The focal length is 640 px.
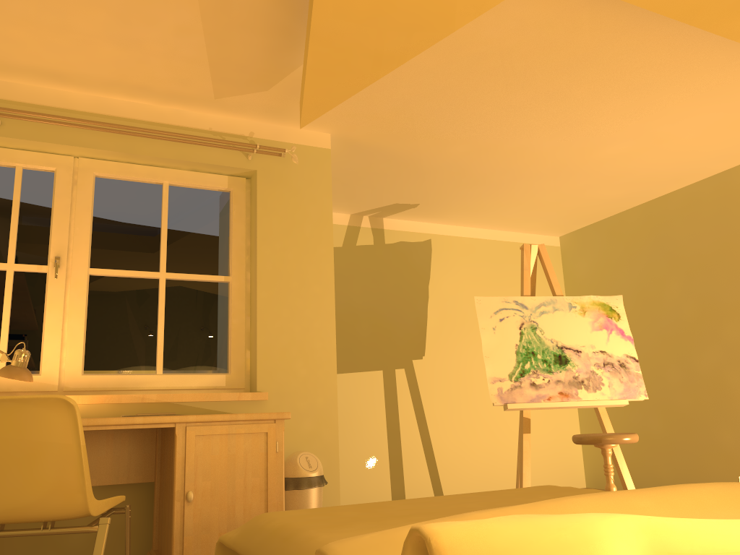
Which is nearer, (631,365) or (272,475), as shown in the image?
(272,475)

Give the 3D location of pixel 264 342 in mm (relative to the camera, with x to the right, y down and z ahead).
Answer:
(-571, 351, 3481)

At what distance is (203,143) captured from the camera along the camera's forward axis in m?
3.45

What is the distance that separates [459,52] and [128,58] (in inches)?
62.6

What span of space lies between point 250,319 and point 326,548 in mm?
2591

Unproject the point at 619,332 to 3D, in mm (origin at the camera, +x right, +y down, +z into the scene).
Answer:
(1654, 366, 4245)

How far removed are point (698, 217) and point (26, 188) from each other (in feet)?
15.2

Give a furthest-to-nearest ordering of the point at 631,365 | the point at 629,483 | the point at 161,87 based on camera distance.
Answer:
1. the point at 631,365
2. the point at 629,483
3. the point at 161,87

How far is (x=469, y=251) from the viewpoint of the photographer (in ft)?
19.4

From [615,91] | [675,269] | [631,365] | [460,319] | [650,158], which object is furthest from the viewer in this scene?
[460,319]

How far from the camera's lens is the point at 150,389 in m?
3.30

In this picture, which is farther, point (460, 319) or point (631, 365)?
point (460, 319)

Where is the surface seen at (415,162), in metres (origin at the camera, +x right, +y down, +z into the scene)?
(0.32, -0.80, 4.42)

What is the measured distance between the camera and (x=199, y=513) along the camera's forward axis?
2518 mm

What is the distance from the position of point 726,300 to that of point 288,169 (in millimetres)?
3352

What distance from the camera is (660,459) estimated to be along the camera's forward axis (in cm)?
517

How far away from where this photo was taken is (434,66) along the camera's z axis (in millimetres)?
3234

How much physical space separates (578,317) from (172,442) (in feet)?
8.94

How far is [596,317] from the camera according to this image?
4268 millimetres

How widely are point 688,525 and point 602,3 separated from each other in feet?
7.95

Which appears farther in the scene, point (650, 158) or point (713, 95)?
point (650, 158)

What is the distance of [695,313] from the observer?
16.3 feet

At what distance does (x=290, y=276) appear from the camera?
11.9 feet
